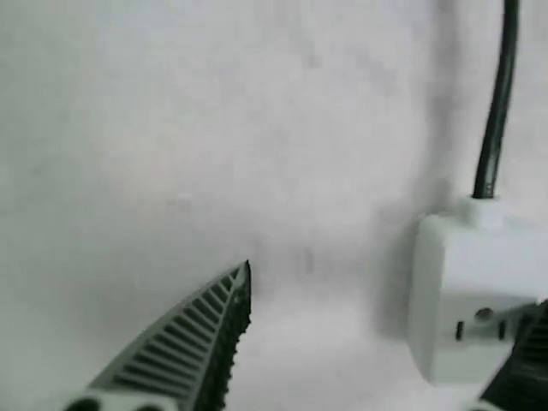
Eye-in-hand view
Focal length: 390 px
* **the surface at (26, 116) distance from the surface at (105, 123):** 1.0 inches
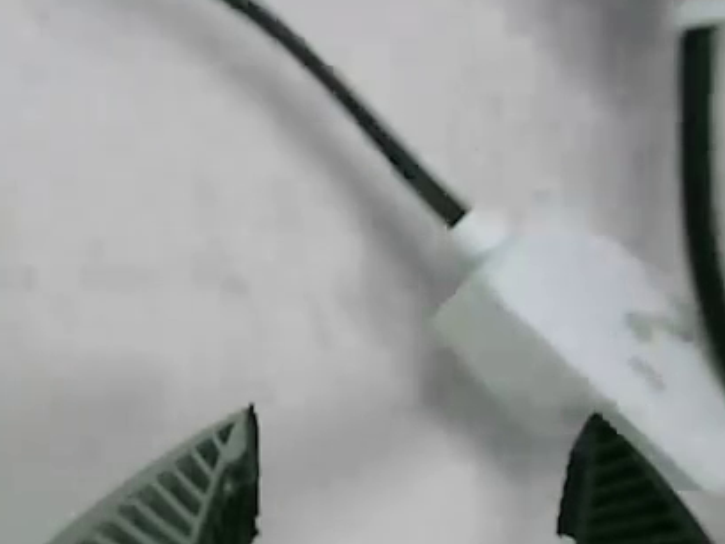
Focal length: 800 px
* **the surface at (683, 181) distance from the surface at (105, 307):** 4.3 inches
